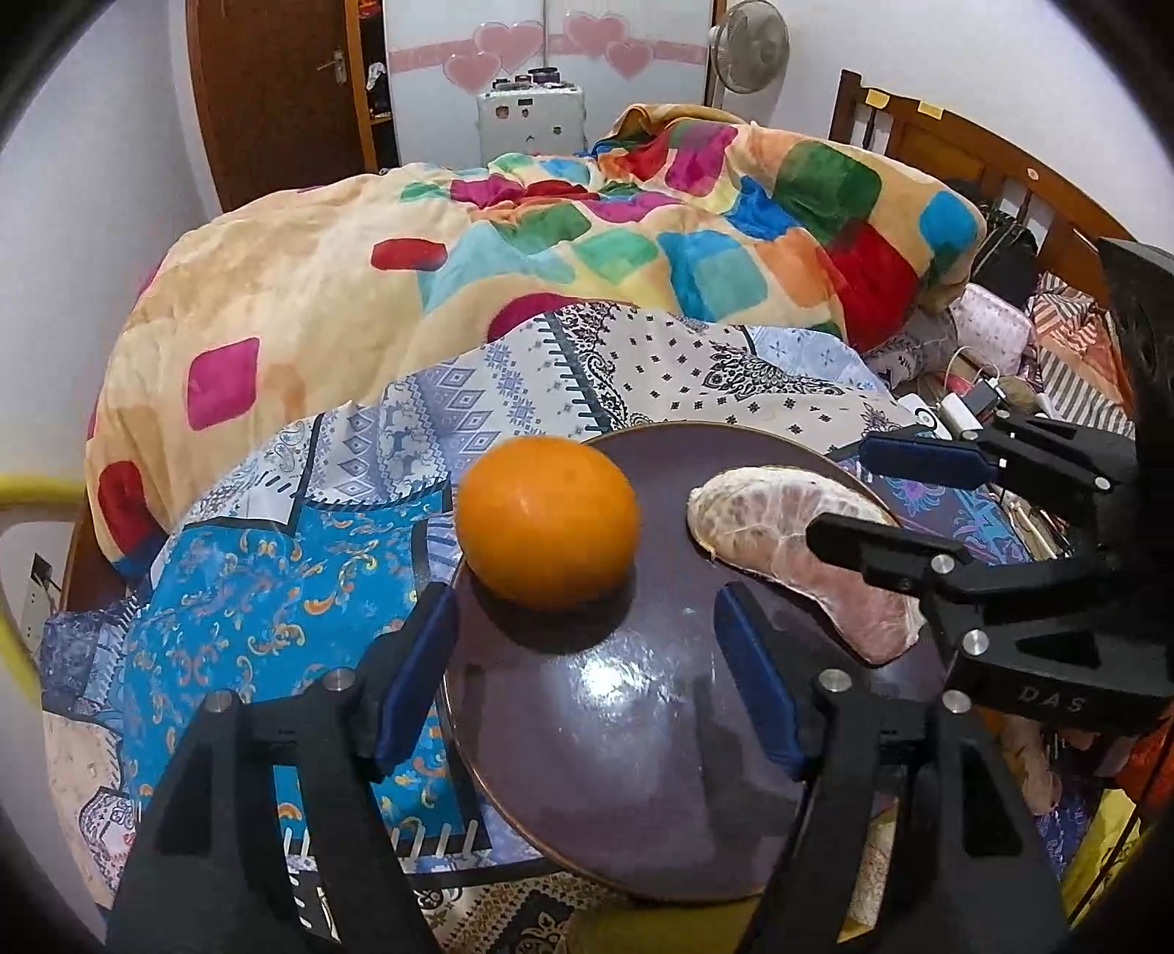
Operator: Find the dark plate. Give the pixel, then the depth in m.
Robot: x=661, y=771, 0.13 m
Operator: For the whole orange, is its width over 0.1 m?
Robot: no
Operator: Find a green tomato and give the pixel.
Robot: The camera can't see the green tomato from here.
